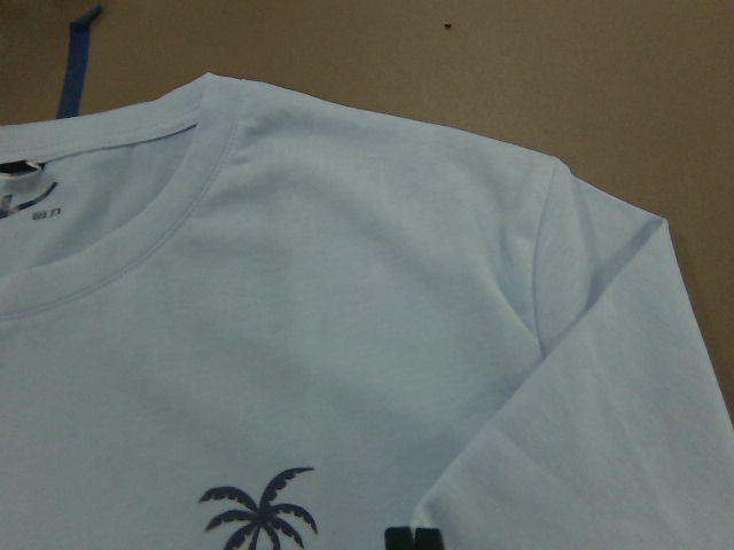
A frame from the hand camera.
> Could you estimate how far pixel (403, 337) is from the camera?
20.5 cm.
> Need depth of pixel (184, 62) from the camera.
26.2 cm.
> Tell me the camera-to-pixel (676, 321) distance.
20.3 cm.
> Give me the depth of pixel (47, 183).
23.6 cm.
